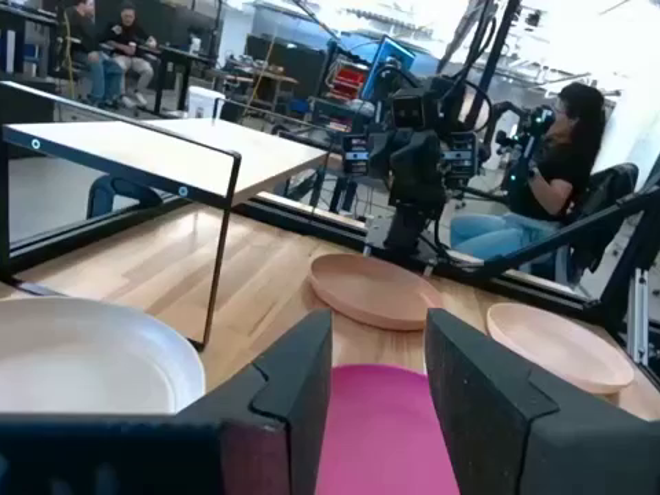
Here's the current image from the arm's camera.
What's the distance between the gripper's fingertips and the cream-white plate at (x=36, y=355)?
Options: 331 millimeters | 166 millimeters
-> 331 millimeters
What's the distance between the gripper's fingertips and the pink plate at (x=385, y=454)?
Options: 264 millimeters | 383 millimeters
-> 264 millimeters
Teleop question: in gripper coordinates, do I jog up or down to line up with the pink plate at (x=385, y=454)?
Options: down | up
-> down
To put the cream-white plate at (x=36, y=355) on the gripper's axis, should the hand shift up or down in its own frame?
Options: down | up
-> down
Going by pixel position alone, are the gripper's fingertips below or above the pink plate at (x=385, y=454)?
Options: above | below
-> above
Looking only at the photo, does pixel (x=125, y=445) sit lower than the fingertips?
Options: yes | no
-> yes
